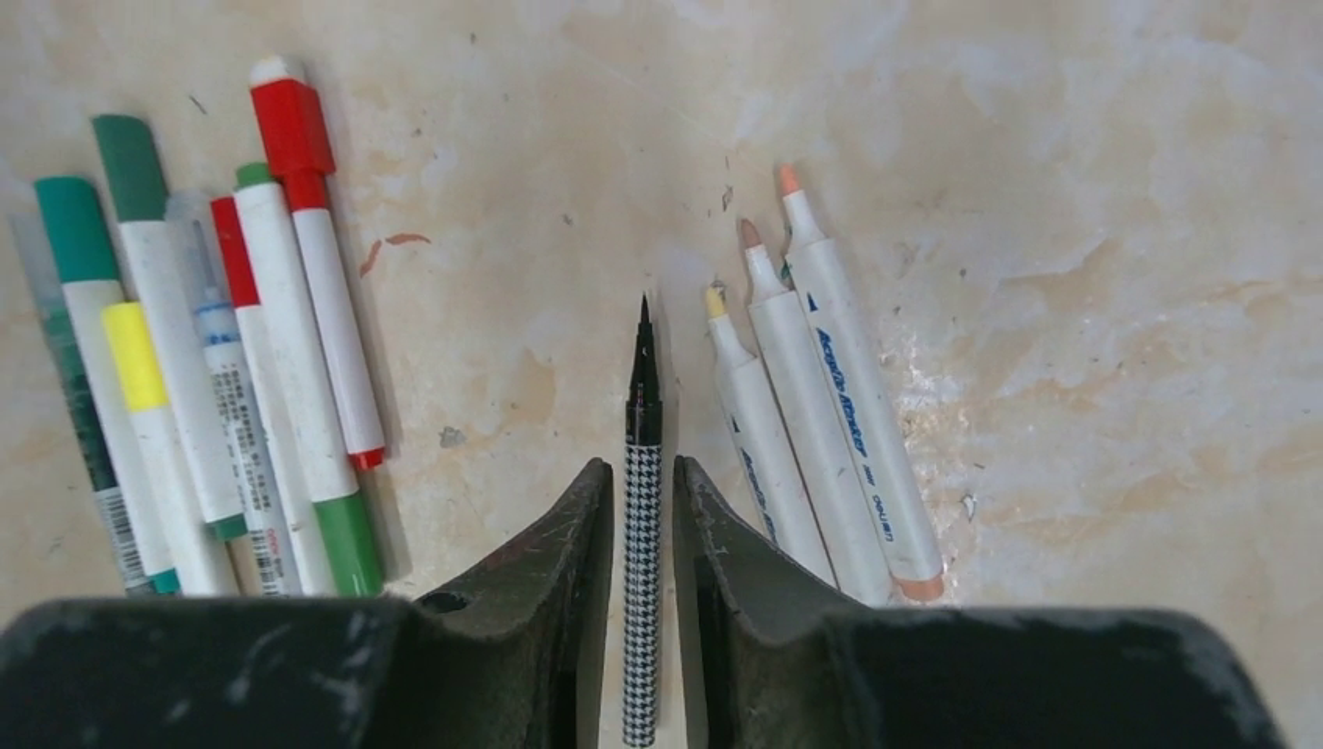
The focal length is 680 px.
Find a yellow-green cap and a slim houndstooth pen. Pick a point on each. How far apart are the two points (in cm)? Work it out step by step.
Yellow-green cap: at (122, 315), depth ≈ 18.7 cm
Slim houndstooth pen: at (645, 390), depth ≈ 17.4 cm
Difference in the image plane ≈ 14.9 cm
Depth difference = 18.7 - 17.4 = 1.3 cm
Straight-line distance = √(difference in the image plane² + depth difference²) = √(14.9² + 1.3²) = 15.0 cm
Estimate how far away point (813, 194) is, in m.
0.169
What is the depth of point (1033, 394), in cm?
16.7
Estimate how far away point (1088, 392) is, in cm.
16.5
